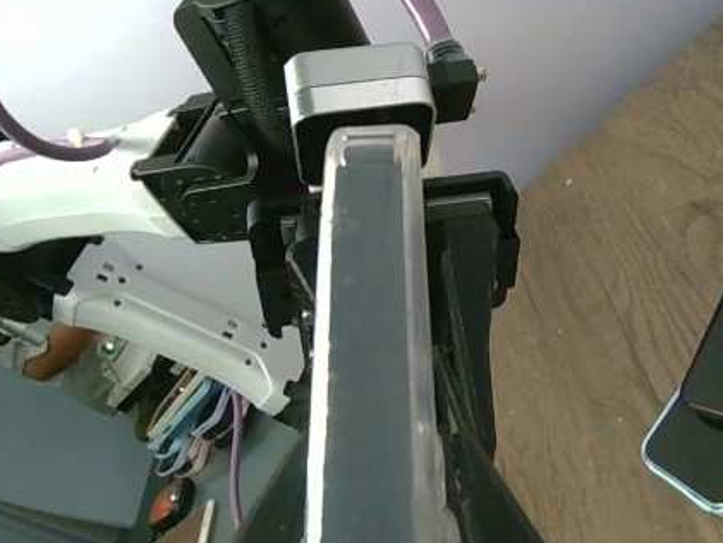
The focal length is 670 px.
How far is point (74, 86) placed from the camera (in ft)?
2.444

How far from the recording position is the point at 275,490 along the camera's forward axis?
0.245 ft

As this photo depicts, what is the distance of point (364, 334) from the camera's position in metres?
0.067

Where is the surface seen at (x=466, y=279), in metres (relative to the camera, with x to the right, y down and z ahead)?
(0.035, 0.002, 0.221)

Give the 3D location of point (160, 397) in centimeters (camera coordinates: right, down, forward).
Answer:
(-44.0, 27.5, 150.7)

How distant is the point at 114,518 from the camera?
3521 mm

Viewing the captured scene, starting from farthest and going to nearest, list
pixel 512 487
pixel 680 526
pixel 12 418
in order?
pixel 12 418 > pixel 512 487 > pixel 680 526

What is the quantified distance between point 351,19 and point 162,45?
0.505 metres

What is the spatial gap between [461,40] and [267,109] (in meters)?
0.494

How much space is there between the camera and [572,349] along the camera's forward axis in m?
0.548

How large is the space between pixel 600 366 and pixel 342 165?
47.8 cm

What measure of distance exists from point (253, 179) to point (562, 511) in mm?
320

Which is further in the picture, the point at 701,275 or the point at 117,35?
the point at 117,35

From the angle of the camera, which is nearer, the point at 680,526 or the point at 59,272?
the point at 680,526

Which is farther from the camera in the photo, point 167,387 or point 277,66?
point 167,387

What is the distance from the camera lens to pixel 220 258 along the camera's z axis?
897 mm

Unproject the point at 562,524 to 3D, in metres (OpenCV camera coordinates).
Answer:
(0.138, 0.173, 0.462)

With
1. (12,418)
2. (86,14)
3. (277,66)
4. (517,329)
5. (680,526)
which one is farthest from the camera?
(12,418)

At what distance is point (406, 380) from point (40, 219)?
42.7 cm

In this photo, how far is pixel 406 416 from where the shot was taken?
62 millimetres

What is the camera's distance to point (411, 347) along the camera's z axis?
0.066 m

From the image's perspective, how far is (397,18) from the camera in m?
0.706

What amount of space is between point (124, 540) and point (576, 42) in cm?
349.4
